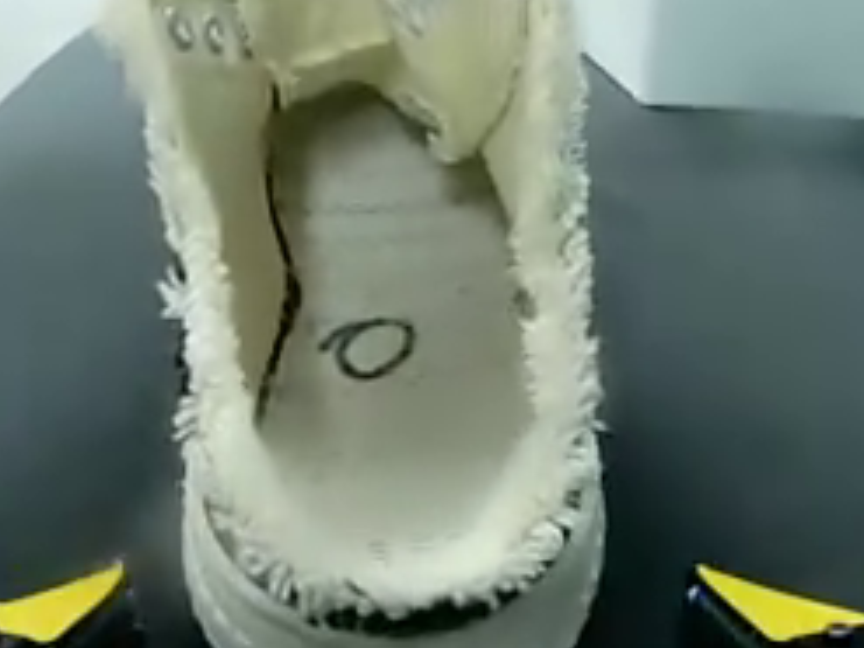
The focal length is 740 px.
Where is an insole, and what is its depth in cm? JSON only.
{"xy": [400, 404], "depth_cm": 16.0}
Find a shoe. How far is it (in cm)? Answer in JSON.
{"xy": [348, 352], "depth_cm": 17.6}
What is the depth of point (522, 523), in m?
0.091
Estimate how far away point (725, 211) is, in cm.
26.5
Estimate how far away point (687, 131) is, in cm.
33.5
